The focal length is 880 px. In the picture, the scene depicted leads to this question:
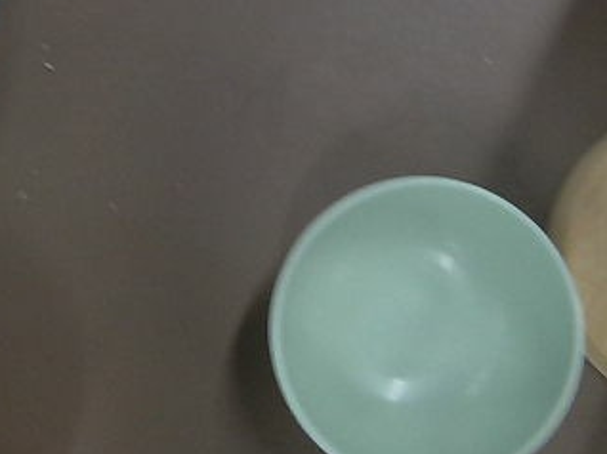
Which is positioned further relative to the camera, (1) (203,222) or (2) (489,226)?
(1) (203,222)

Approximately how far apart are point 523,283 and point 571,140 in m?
0.090

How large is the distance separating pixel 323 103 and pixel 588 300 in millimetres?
160

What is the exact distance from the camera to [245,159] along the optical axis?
17.56 inches

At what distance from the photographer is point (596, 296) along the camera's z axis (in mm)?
446

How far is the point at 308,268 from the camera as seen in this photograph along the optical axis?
0.402m

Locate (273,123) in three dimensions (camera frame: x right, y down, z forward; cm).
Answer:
(-1.5, -5.3, 44.8)

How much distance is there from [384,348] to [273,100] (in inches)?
5.30

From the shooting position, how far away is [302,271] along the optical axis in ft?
1.311

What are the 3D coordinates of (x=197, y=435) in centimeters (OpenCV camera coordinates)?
(-5.2, 10.1, 43.8)

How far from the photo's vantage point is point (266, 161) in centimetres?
44.7

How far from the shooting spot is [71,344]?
0.435 m

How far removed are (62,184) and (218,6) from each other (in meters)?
0.122

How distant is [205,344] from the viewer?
0.440 m

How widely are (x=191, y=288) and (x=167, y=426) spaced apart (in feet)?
0.221

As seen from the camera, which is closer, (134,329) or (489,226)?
(489,226)

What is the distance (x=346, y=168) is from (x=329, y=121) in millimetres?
26

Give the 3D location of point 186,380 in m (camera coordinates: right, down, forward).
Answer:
(-0.058, 0.075, 0.438)

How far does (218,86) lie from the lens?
17.59 inches

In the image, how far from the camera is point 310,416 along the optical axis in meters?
0.391

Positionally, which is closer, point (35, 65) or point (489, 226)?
point (489, 226)
